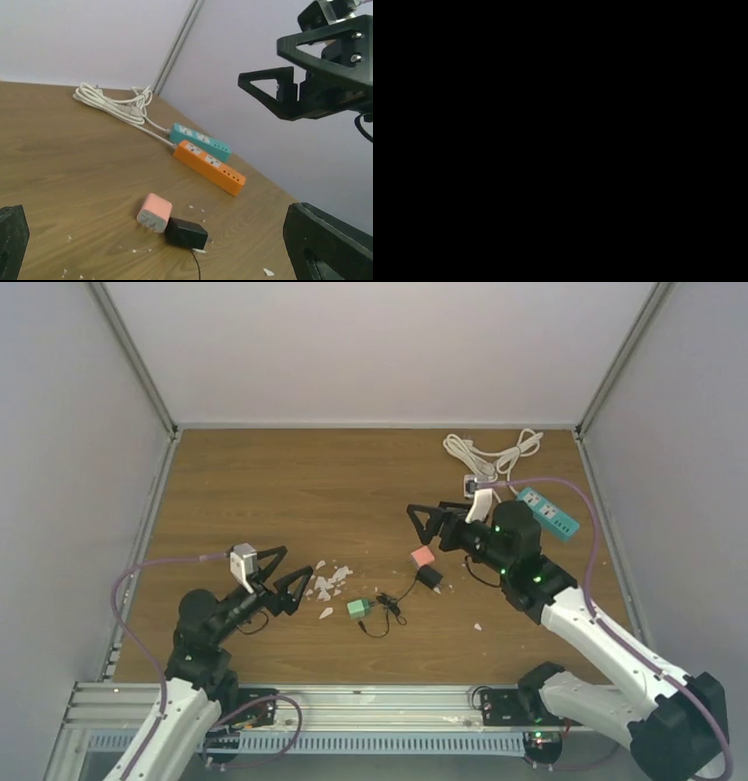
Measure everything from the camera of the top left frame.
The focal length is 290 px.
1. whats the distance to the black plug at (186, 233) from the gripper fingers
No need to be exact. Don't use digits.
Thirty-one centimetres
